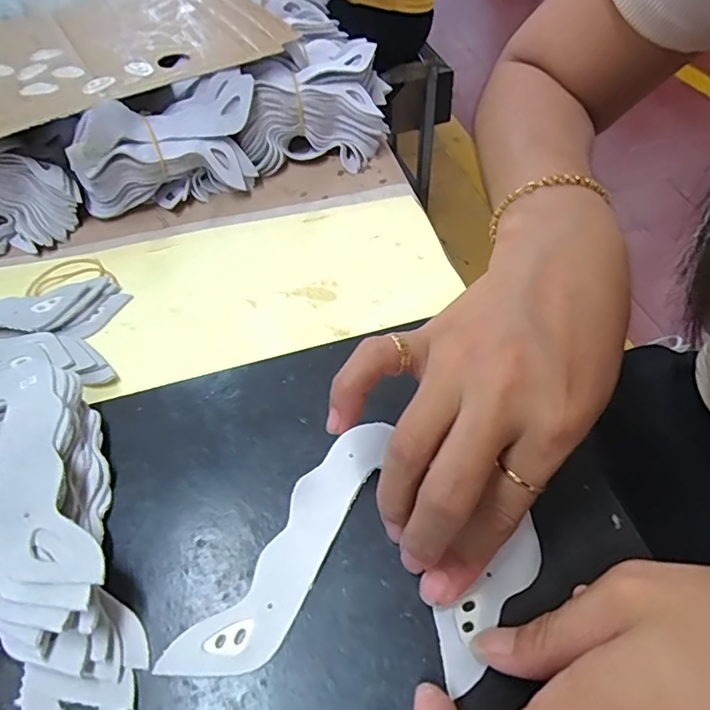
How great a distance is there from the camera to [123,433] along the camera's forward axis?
9.95 inches

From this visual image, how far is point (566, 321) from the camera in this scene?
194 millimetres

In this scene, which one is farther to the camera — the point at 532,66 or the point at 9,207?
the point at 9,207

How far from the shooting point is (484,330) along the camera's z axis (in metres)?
0.195

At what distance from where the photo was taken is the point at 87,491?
8.99 inches

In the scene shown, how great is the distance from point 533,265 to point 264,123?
288mm

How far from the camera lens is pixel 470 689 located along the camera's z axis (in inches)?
7.25

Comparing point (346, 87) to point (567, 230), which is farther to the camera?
point (346, 87)

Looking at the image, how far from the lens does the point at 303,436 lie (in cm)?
24.9

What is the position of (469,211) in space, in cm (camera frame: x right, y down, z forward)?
(40.3, -50.6, 182.9)

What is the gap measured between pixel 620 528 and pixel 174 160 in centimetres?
36.5

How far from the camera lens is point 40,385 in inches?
9.64

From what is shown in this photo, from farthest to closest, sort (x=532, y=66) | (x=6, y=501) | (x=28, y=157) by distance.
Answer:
(x=28, y=157) > (x=532, y=66) > (x=6, y=501)

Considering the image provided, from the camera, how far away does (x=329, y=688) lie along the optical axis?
18.7 centimetres

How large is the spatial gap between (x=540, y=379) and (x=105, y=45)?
41.7 centimetres

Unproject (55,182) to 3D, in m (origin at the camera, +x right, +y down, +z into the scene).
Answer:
(-0.211, -0.122, 0.370)

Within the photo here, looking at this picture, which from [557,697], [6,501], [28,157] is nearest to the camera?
[557,697]

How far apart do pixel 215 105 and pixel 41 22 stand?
215 mm

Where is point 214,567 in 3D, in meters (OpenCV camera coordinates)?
(-0.057, 0.086, 0.215)

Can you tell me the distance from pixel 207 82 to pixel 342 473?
313 millimetres

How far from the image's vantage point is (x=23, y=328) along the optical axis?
1.045 ft

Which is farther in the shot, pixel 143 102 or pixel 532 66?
pixel 143 102

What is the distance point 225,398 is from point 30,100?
0.921 ft
